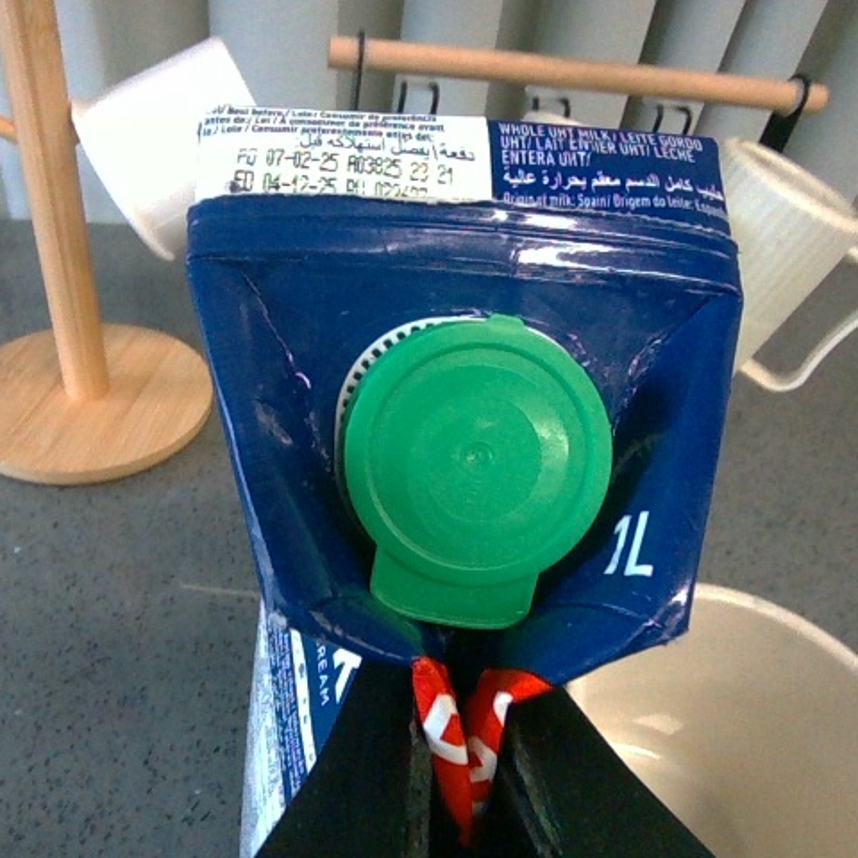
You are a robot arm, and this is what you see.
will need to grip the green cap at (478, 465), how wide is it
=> 2.9 cm.
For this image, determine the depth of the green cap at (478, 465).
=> 7.6 cm.
